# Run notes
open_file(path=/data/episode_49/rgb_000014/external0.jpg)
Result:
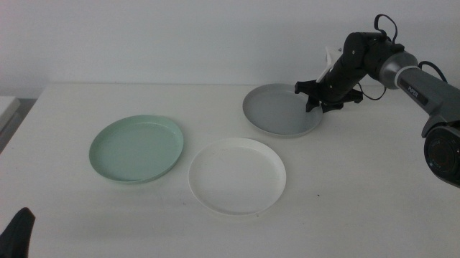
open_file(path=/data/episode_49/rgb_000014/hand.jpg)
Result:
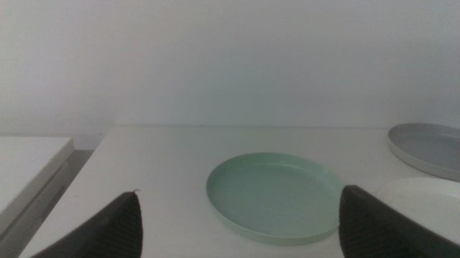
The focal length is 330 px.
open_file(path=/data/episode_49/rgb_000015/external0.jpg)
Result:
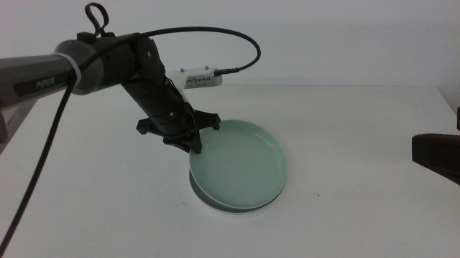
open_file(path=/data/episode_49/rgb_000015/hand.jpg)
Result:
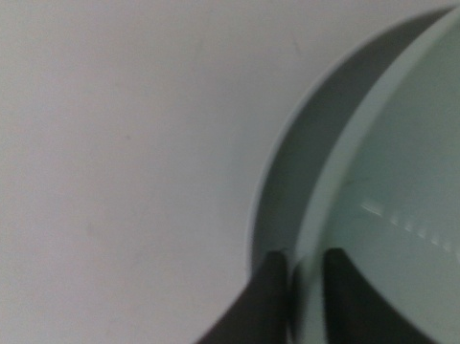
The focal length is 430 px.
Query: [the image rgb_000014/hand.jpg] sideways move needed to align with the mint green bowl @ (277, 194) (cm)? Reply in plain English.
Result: 6.1 cm right to line up with the mint green bowl @ (277, 194).
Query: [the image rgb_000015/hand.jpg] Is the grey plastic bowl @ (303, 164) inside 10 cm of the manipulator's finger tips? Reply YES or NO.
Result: YES.
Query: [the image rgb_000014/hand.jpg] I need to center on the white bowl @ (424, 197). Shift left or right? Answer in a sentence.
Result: Pretty sure it's right.
